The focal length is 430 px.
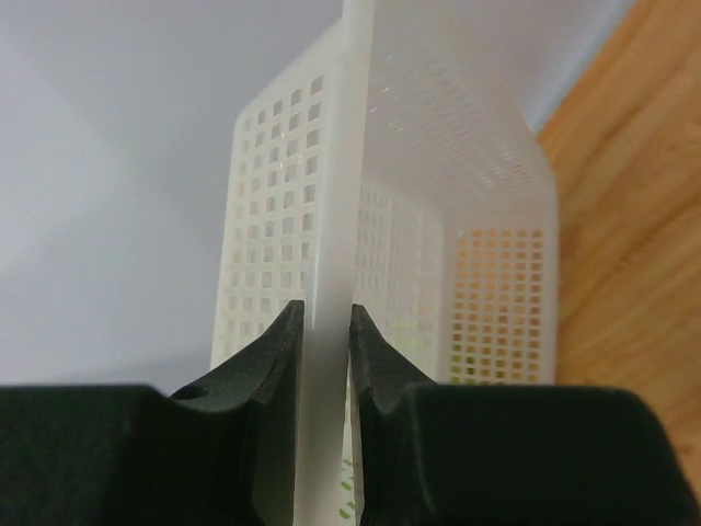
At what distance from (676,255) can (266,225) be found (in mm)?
311

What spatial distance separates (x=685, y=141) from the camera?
0.327 metres

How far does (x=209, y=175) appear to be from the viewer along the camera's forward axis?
52.6cm

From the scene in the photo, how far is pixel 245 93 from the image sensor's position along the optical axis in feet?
1.517

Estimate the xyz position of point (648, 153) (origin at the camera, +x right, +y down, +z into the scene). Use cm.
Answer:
(25.2, -8.9, 35.2)

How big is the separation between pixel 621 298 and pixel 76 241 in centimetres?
64.3

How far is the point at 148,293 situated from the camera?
653 mm

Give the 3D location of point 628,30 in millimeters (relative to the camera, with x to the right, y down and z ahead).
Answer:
(266, -218, 400)

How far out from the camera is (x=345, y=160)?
145 millimetres

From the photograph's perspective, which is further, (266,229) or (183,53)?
(183,53)

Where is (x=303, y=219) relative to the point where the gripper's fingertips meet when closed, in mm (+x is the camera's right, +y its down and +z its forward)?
(-9, -34, 4)

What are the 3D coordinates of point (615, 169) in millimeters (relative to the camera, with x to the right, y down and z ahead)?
(242, -82, 381)

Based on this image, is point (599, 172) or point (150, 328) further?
point (150, 328)

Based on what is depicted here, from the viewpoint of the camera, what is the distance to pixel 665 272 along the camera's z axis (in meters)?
0.320

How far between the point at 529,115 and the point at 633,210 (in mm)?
195

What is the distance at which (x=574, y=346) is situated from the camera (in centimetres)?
38.1

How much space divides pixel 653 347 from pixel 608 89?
24.9 centimetres

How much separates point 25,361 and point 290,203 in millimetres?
793

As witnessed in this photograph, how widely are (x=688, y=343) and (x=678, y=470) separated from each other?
1.128ft

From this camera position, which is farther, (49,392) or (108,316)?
(108,316)

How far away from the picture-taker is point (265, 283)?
0.178 m

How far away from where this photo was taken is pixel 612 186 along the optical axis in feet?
1.241

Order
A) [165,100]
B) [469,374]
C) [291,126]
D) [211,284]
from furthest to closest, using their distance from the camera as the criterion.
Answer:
1. [211,284]
2. [165,100]
3. [469,374]
4. [291,126]

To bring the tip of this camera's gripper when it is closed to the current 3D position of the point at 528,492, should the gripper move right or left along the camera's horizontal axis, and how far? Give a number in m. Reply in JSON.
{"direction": "right", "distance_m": 0.019}

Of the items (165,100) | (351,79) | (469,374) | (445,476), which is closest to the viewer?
(445,476)

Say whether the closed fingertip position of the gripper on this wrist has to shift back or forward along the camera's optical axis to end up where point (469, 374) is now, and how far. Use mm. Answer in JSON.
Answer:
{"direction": "forward", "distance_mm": 186}

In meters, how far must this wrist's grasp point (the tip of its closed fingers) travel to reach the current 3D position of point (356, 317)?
0.022
